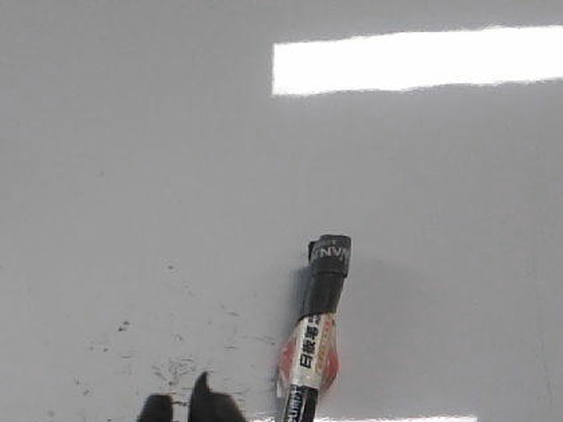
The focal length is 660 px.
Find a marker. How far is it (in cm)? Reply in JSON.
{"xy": [308, 354], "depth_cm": 31.9}
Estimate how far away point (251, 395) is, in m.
0.341
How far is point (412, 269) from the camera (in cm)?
35.5
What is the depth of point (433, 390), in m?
0.338
